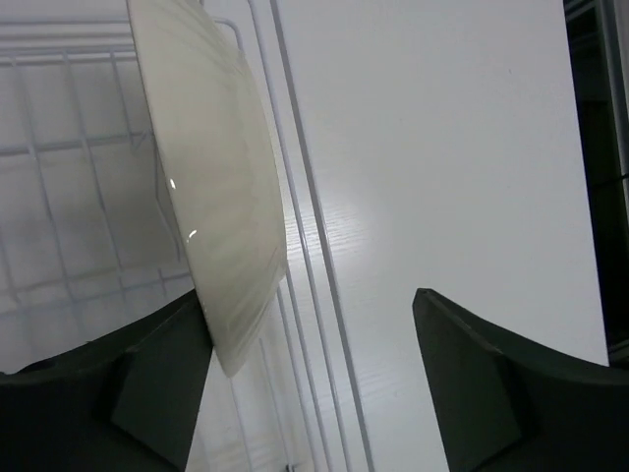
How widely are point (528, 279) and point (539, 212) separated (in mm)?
80

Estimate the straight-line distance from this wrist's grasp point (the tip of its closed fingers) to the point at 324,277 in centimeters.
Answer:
20.4

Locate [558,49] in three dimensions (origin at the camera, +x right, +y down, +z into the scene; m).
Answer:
(0.288, -0.232, 0.465)

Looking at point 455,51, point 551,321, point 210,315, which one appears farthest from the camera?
point 551,321

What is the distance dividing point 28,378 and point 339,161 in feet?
1.038

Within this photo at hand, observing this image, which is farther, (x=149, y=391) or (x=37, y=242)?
(x=37, y=242)

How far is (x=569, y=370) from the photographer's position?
7.1cm

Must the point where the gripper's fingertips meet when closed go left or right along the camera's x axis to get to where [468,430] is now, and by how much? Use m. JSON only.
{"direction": "right", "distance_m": 0.040}

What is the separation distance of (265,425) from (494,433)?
0.286m

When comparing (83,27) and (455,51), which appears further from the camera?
(455,51)

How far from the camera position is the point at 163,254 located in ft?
0.998

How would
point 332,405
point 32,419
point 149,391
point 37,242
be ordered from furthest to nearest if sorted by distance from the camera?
point 332,405
point 37,242
point 149,391
point 32,419

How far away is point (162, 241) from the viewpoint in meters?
0.304

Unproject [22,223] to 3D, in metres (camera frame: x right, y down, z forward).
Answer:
(-0.212, -0.012, 0.271)

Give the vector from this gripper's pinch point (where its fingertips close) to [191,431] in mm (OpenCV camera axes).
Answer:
(-38, 38, -29)

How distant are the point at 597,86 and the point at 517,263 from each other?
0.411m

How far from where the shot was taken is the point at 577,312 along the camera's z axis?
1.541 feet

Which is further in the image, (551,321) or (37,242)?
(551,321)

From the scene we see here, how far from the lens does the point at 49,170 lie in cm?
27.7

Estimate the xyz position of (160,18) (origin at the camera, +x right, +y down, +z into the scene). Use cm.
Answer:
(-4.2, -5.8, 10.0)

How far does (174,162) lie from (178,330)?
0.047 metres

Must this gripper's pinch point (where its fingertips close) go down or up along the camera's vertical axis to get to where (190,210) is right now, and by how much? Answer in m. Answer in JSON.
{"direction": "up", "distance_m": 0.030}

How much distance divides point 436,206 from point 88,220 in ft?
1.028

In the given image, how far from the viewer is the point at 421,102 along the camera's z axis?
1.289 feet

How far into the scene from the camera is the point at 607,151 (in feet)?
2.067

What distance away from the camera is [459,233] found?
1.335 feet

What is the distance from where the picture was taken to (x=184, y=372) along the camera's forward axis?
0.113m
